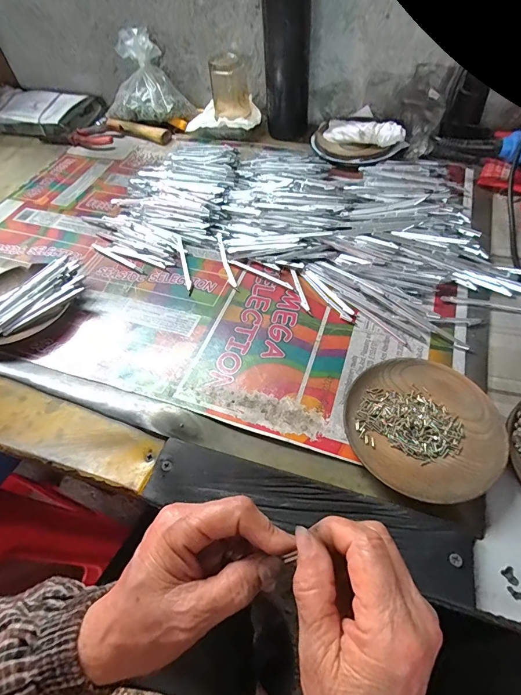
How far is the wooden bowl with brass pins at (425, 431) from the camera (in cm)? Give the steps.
Edges: (344, 431), (506, 431)
Real span ≈ 12.8 cm
Apparent span = 506 − 344 = 162 px
Focal length ≈ 360 px
Distance = focal length × real span / apparent span = 360 × 12.8 / 162 = 28.4 cm
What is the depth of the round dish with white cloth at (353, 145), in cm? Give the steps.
Edges: (310, 142), (406, 142)
Real span ≈ 14.3 cm
Apparent span = 406 − 310 = 96 px
Distance = focal length × real span / apparent span = 360 × 14.3 / 96 = 53.6 cm
